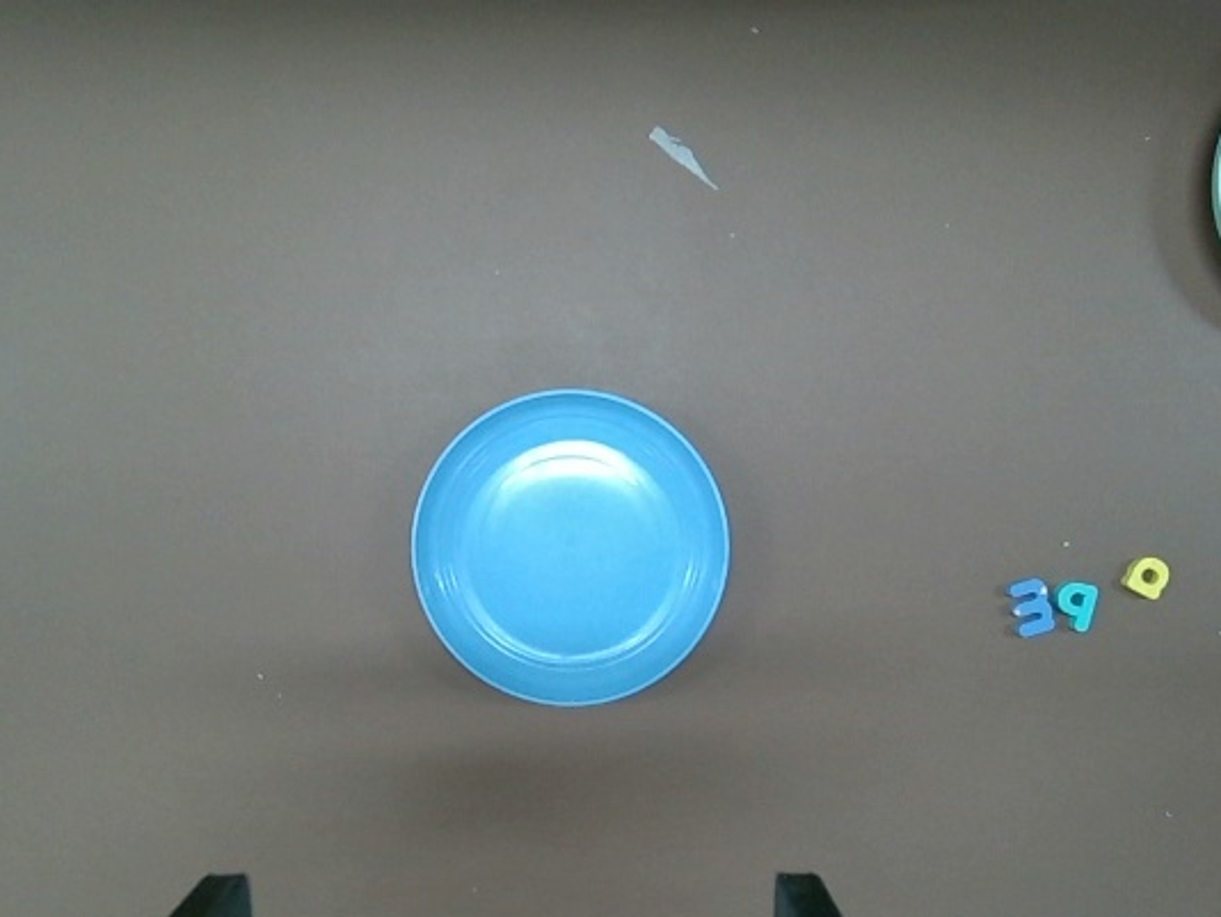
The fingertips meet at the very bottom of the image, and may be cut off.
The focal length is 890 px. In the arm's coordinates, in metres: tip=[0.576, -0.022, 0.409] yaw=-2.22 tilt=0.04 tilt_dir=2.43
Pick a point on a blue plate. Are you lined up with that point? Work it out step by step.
Blue plate: at (570, 552)
Spot straight below the gripper: (557, 577)
Offset right in the picture ≈ 0.009 m
Offset up in the picture ≈ 0.015 m
Picture right, in the arm's axes = (cos(yaw), sin(yaw)) = (cos(-2.22), sin(-2.22)) = (-0.605, -0.797)
Picture up, in the arm's axes = (-sin(yaw), cos(yaw)) = (0.797, -0.605)
Move = offset right · picture right + offset up · picture up = 0.009 · (-0.605, -0.797) + 0.015 · (0.797, -0.605) = (0.007, -0.016) m
Goal = tip + move = (0.576, -0.022) + (0.007, -0.016) = (0.583, -0.038) m
Length of the move = √(0.007² + (-0.016)²) = 0.017 m
Lined up (within 0.02 m)? 0.017 < 0.02, so yes
